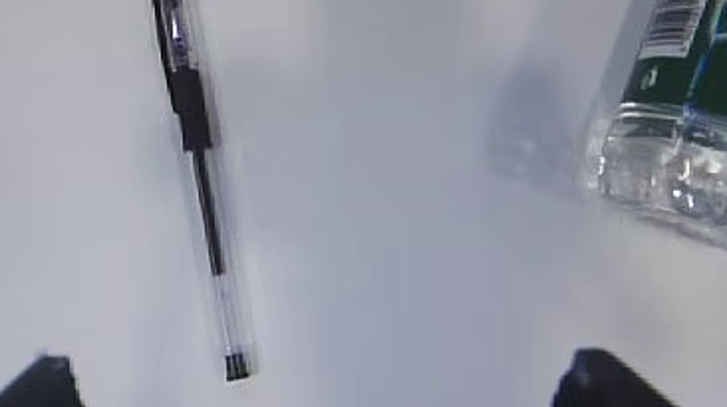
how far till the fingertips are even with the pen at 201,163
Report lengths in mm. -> 227 mm
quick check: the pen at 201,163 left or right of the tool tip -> left
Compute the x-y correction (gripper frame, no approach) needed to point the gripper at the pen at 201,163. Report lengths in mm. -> left: 37 mm, down: 70 mm
